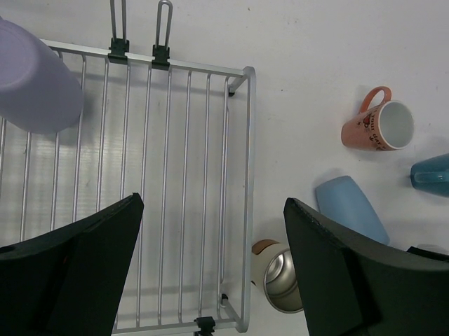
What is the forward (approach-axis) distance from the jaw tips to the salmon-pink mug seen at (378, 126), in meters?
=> 0.199 m.
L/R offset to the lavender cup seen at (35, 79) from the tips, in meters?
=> Left by 0.134 m.
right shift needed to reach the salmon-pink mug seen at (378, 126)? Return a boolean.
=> True
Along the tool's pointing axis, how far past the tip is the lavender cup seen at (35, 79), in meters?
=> 0.096 m.
